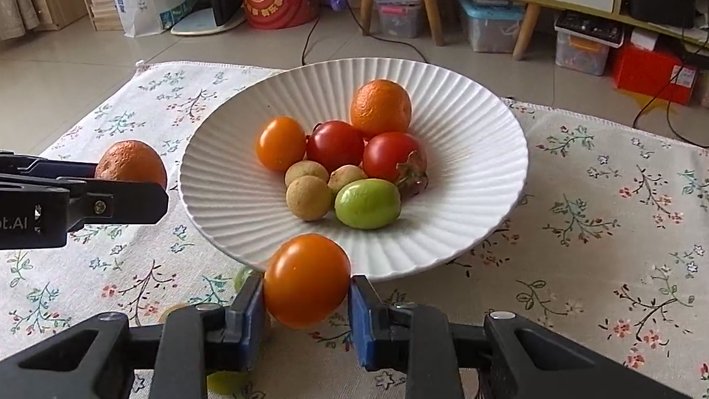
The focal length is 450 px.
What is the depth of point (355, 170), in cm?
25.2
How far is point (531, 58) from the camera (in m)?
1.034
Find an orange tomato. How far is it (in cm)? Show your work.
Location: (307, 280)
Edge pixels: (290, 326), (322, 236)
Size in the image = √((322 - 290)² + (326 - 236)²) = 96 px
True size ≈ 2.9 cm
Distance = focal length × true size / size in the image = 450 × 2.9 / 96 = 13.6 cm
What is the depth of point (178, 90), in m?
0.428
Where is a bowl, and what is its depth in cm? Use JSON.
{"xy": [476, 160], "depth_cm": 24.8}
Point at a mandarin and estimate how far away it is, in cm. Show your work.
Location: (380, 107)
Edge pixels: (350, 114), (410, 101)
Size in the image = √((410 - 350)² + (114 - 101)²) = 61 px
True size ≈ 3.9 cm
Distance = focal length × true size / size in the image = 450 × 3.9 / 61 = 28.8 cm
